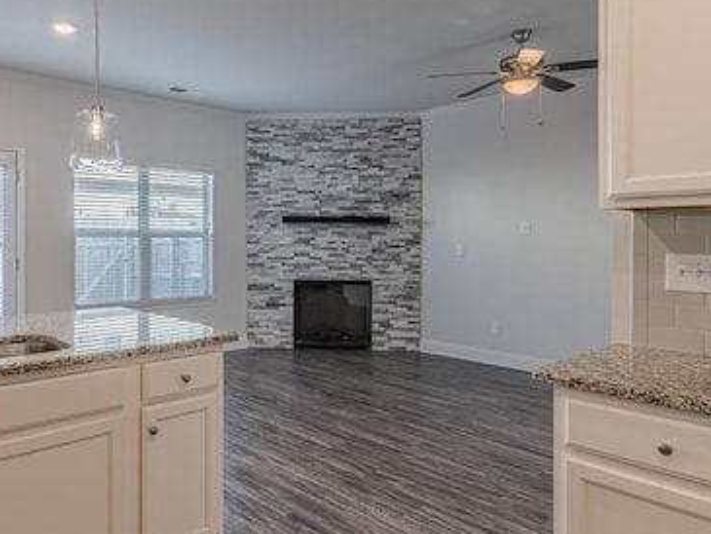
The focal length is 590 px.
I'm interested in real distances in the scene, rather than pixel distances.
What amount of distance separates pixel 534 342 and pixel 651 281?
3939 millimetres

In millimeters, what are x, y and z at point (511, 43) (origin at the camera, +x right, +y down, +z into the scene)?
(1069, -1588, 4331)

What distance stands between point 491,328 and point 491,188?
1.41 meters

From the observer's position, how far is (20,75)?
15.0 ft

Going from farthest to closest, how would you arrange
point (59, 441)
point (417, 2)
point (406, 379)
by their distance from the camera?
point (406, 379), point (417, 2), point (59, 441)

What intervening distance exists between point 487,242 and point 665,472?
15.5 ft

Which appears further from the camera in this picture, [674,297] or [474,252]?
[474,252]

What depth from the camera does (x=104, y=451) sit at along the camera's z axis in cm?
187

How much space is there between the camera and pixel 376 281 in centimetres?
677

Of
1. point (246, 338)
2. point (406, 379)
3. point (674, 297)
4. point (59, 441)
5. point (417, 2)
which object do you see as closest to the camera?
point (59, 441)

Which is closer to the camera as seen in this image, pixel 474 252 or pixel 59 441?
pixel 59 441

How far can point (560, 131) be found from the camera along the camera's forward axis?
224 inches

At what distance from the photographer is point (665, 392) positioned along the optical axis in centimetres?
159

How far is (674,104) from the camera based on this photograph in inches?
70.8

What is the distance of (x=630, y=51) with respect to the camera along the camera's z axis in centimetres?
185

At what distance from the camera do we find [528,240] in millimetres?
5937

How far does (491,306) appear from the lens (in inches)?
246

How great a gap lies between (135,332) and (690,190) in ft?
6.20

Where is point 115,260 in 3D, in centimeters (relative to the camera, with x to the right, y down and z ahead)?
(-235, -7, 545)

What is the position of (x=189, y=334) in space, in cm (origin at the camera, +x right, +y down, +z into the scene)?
(-65, 26, 221)

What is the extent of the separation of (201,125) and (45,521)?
16.4ft

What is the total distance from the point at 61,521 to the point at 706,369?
198cm

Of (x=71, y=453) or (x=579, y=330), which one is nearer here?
(x=71, y=453)
